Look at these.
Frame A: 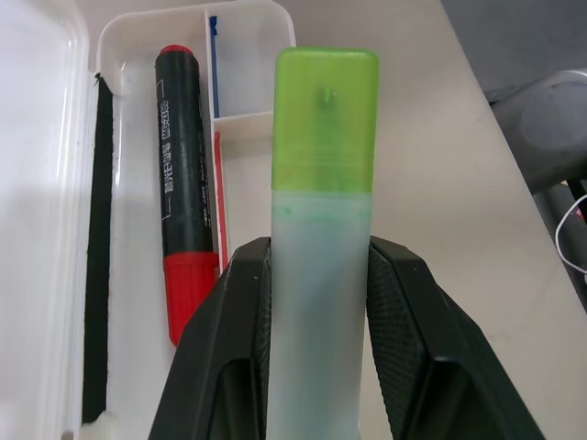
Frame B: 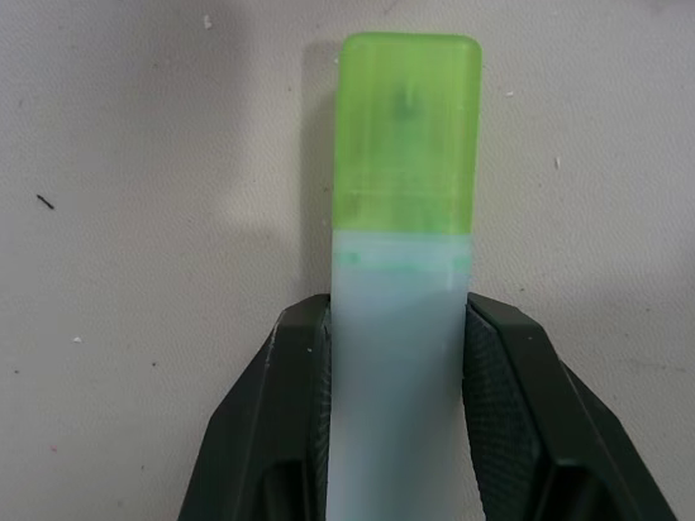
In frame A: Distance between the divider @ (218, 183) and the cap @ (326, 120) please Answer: approx. 65 mm
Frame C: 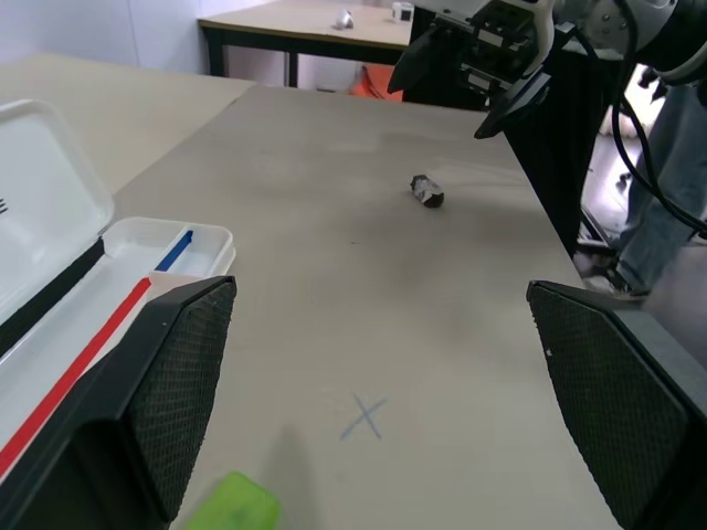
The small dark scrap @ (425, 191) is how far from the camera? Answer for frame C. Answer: approx. 390 mm
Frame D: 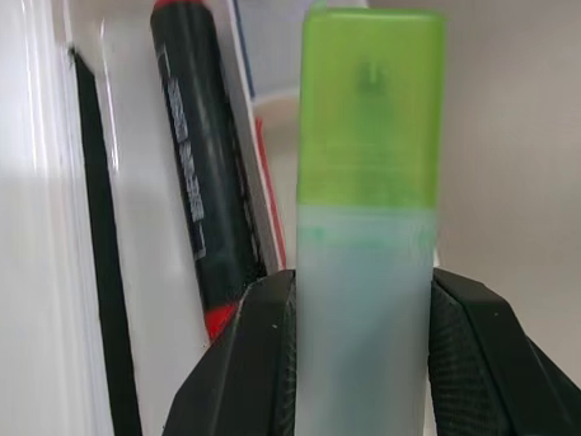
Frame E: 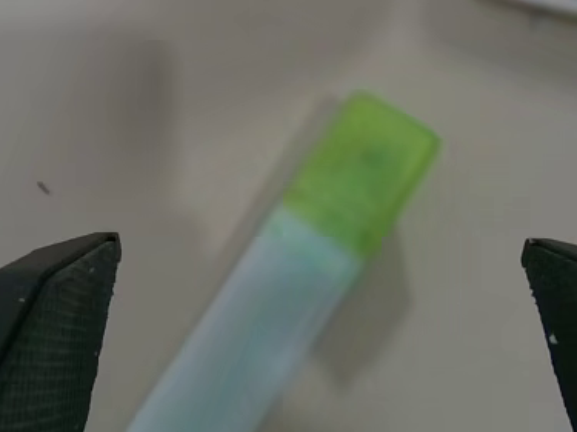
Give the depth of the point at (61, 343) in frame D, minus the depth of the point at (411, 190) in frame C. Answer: -291 mm
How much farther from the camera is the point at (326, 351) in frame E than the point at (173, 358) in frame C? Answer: 71 mm
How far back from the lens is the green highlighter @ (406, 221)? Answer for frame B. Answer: approx. 87 mm
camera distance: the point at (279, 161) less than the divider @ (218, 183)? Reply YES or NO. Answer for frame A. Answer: YES
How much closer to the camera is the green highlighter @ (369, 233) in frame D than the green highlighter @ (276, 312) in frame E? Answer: 51 mm
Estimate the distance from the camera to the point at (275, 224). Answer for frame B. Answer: approx. 99 mm
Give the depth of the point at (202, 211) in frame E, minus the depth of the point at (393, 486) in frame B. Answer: 65 mm
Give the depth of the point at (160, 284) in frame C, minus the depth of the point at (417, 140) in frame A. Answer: 115 mm
